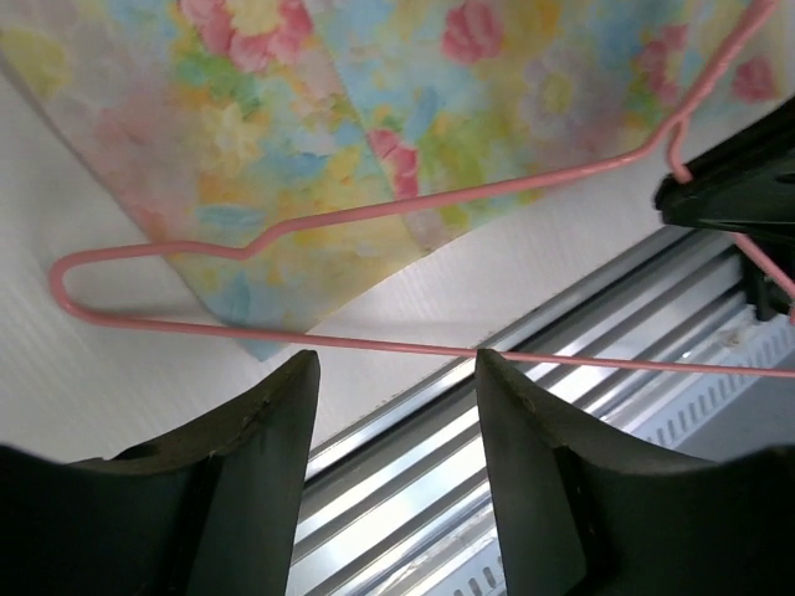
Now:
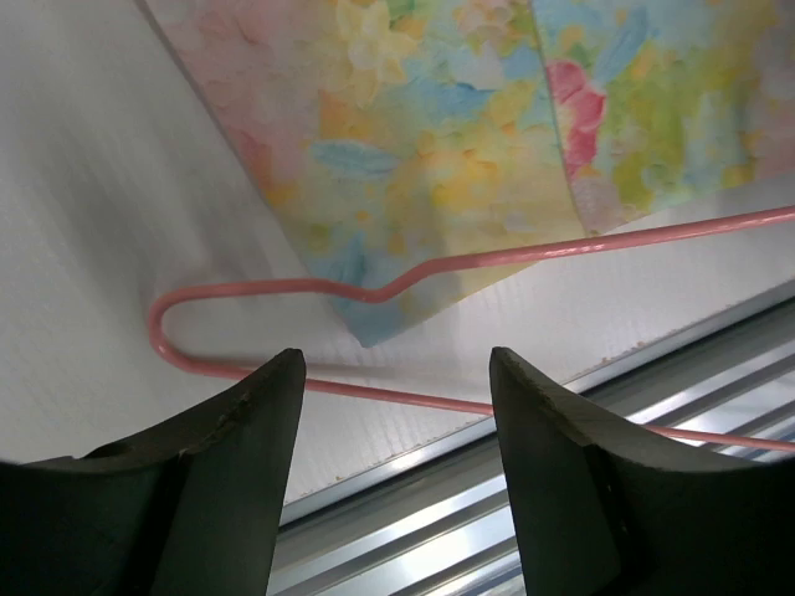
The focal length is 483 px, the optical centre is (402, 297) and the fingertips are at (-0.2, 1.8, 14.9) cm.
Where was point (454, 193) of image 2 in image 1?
[311, 233]
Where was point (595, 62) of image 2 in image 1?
[403, 128]
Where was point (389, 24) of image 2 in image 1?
[242, 118]
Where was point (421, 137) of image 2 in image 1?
[279, 194]
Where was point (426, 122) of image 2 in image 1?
[282, 183]
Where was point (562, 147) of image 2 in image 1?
[391, 189]
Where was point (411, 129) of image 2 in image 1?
[271, 190]
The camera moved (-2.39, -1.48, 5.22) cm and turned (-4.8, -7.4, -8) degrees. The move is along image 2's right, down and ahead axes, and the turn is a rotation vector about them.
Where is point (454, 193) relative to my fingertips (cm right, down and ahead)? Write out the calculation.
Same point in image 1: (311, 233)
Lens distortion: small
Without the rotation = (311, 233) rotated by (4.8, 7.4, 8) degrees = (386, 185)
Disparity in x = 386 - 454 = -68 px
Pixels from centre = 386 - 402 = -16 px
Depth = (focal length * move right - pixels from centre * move ahead) / disparity = (483 * (-2.39) - (-16) * 5.22) / (-68) = (-1154.37 - (-83.52)) / (-68) = -1070.85 / (-68) = 15.7 cm
Right of the camera = (x - centre x) * depth / focal length = (454 - 402) * 15.7 / 483 = 1.7 cm
Down from the camera = (y - centre y) * depth / focal length = (193 - 297) * 15.7 / 483 = -3.4 cm
From the fingertips = (right, down, depth) - fingertips = (1.7, -3.4, 15.7) - (-0.2, 1.8, 14.9) = (1.9, -5.2, 0.8) cm
Between the fingers? no
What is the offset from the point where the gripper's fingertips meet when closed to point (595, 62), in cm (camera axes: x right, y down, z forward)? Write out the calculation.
Same point in image 1: (403, 128)
Lens distortion: small
Without the rotation = (403, 128) rotated by (4.8, 7.4, 8) degrees = (494, 85)
Disparity in x = 494 - 595 = -101 px
Pixels from centre = 494 - 402 = 92 px
Depth = (focal length * move right - pixels from centre * move ahead) / disparity = (483 * (-2.39) - 92 * 5.22) / (-101) = (-1154.37 - 480.24) / (-101) = -1634.61 / (-101) = 16.2 cm
Right of the camera = (x - centre x) * depth / focal length = (595 - 402) * 16.2 / 483 = 6.5 cm
Down from the camera = (y - centre y) * depth / focal length = (62 - 297) * 16.2 / 483 = -7.9 cm
From the fingertips = (right, down, depth) - fingertips = (6.5, -7.9, 16.2) - (-0.2, 1.8, 14.9) = (6.7, -9.7, 1.3) cm
Between the fingers? no
